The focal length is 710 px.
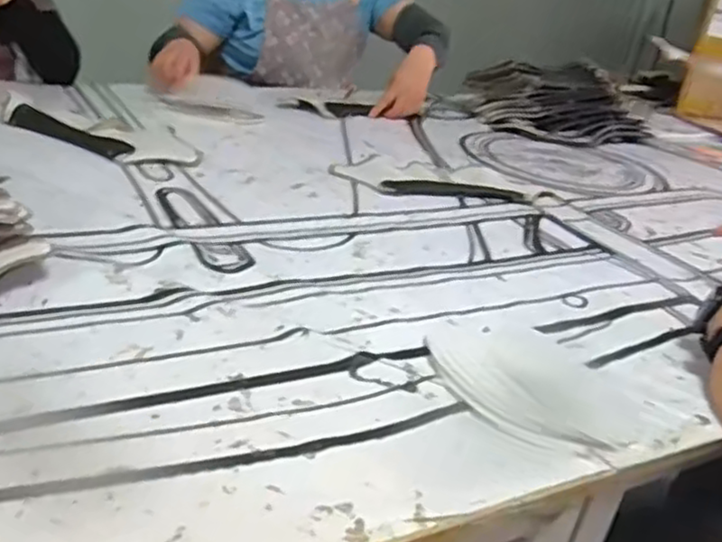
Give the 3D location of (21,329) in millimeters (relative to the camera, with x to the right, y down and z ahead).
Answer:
(-288, 49, 589)

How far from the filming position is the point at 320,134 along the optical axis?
1284mm

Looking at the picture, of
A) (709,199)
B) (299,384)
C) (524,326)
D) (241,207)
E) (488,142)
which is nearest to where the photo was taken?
(299,384)

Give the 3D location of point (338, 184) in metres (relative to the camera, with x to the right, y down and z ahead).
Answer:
(-0.033, -0.128, 1.051)

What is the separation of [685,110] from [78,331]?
174.1cm

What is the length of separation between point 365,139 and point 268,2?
0.572 metres

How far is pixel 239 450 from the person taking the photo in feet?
1.670

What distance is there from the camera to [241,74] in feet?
5.629

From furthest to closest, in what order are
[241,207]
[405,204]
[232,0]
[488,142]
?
[232,0] > [488,142] > [405,204] > [241,207]

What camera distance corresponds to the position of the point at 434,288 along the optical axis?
0.792m

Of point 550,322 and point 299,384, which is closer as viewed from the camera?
point 299,384

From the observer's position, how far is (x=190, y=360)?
1.943 ft

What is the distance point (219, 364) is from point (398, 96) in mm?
1019

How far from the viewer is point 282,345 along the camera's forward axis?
2.087 ft

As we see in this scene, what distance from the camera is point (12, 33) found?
127.0cm

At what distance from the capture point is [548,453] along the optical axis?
0.561m

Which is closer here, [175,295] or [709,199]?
[175,295]

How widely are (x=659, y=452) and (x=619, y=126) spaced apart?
108.1 centimetres

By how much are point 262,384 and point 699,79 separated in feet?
5.574

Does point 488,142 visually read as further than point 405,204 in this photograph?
Yes

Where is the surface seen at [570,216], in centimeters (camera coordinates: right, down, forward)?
(31.8, -8.3, 109.7)

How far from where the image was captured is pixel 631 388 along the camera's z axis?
2.216 feet

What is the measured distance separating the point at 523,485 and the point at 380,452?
107 millimetres
